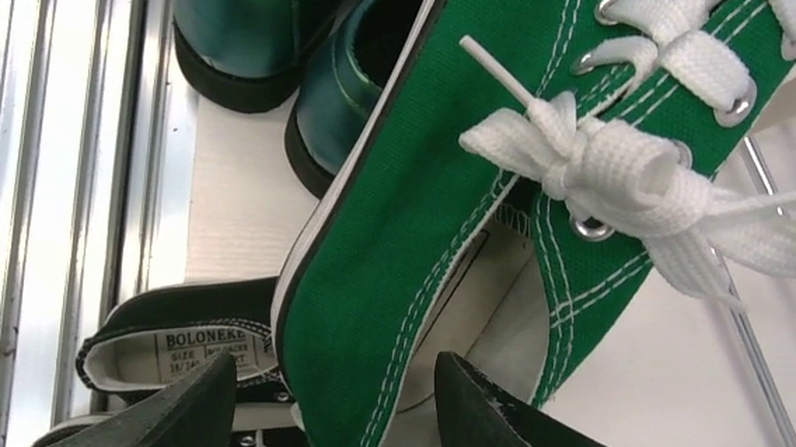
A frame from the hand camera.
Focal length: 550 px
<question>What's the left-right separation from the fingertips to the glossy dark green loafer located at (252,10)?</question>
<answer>Best guess: 36 millimeters left.</answer>
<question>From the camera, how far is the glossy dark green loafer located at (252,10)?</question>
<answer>Close to 234 millimeters.</answer>
